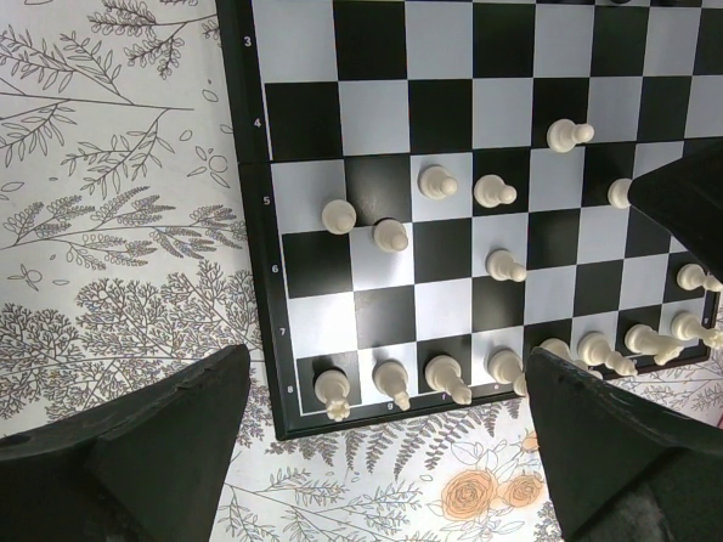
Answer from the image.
- Is the board @ (355, 96) past the 20 cm mark from the gripper's fingertips when measured in a straight line? (yes/no)
- No
- Pretend the robot grabs the white pawn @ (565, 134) and brings it to the cream-white rook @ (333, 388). Does the gripper carry it left or right in the frame?
- Left
- Toward the board @ (355, 96), does the cream-white rook need to move up or down in the image?
- Up
- Does pushing the gripper 20 cm ahead make its fingertips undershoot the white pawn? (yes/no)
- No
- Up or down in the image: which way must the white pawn move to reach the cream-white rook?
- Down
